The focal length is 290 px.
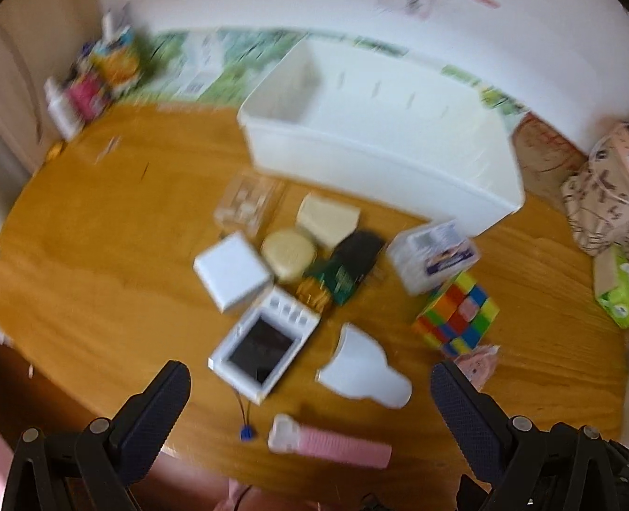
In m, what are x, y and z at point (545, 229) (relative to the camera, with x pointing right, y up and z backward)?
(0.357, 0.049, -0.341)

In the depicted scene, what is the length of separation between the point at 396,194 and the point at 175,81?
0.445 m

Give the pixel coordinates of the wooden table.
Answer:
(94, 257)

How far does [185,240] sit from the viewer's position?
281 mm

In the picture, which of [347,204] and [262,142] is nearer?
[262,142]

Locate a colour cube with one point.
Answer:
(456,313)

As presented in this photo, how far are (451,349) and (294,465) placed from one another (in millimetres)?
172

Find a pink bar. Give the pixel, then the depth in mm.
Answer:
(331,442), 192 mm

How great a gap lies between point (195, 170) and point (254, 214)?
106mm

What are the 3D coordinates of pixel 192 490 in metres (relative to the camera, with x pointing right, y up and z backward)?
(-0.403, -0.763, -0.649)

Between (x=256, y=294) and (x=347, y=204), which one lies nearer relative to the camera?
(x=256, y=294)

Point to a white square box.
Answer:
[231,269]

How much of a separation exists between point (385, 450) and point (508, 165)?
1.075 feet

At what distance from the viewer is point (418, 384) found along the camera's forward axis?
23.8 cm

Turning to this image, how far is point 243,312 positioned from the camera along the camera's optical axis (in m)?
0.254

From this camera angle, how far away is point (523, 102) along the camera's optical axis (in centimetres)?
31.5

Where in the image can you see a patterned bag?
(610, 201)

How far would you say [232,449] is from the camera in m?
0.200

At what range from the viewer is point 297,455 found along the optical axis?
0.667 ft

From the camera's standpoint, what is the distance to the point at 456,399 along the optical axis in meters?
0.080

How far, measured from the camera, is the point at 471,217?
276mm

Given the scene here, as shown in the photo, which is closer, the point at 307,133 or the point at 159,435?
the point at 159,435

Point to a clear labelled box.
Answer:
(434, 252)
